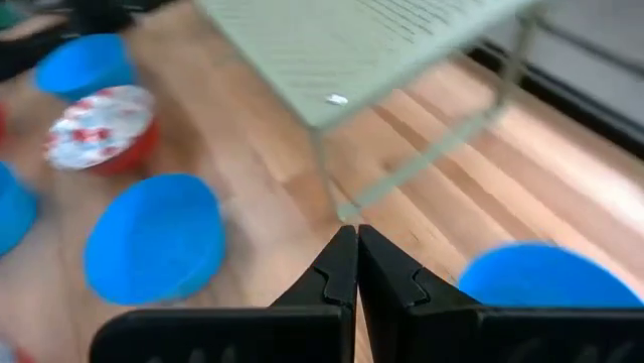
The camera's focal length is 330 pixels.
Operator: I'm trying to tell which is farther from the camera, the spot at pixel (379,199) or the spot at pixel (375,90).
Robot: The spot at pixel (379,199).
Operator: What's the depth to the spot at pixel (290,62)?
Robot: 0.227 meters.
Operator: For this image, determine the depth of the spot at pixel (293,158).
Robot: 0.356 meters.
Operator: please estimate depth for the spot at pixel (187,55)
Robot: 0.492 meters.
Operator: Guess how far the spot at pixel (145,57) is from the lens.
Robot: 0.505 meters.
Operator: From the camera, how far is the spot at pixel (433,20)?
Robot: 0.228 meters.
